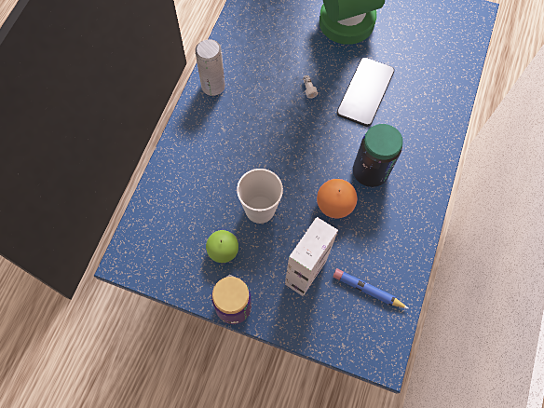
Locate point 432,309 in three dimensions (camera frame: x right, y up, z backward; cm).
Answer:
(45.5, -30.1, -162.1)

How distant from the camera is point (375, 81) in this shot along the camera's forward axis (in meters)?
1.221

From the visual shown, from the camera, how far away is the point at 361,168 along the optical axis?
108.1cm

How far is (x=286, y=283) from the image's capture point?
3.432ft

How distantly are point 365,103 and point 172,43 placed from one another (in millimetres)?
862

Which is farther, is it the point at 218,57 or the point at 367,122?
the point at 367,122

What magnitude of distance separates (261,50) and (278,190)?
0.390 m

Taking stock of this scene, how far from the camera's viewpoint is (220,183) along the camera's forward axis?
1.135 meters

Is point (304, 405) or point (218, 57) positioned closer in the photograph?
point (218, 57)

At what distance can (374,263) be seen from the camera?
1078 mm

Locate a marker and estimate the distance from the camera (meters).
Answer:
(368,289), 1.041 meters

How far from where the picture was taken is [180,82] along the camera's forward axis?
6.463ft

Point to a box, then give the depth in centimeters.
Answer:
[309, 255], 88.8 centimeters

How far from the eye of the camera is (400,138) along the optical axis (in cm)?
102.4

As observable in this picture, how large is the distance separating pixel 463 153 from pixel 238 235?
3.528 ft

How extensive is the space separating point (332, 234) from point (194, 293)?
1.018 ft

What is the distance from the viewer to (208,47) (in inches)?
43.20

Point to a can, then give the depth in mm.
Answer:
(210, 67), 1111 mm

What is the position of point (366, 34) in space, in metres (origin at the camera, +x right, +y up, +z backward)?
(0.210, 0.380, -1.249)

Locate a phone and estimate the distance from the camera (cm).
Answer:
[365, 91], 121.1 cm

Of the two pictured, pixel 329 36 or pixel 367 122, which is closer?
pixel 367 122
